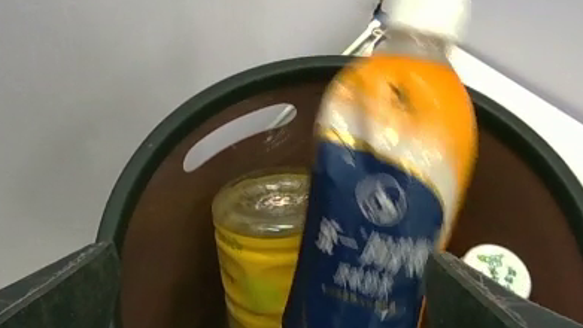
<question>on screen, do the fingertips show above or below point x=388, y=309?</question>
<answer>above</answer>
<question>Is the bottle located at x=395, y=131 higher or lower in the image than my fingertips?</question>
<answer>higher</answer>
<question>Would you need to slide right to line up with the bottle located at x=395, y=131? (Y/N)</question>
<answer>Y</answer>
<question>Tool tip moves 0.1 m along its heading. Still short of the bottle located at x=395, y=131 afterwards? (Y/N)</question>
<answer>N</answer>
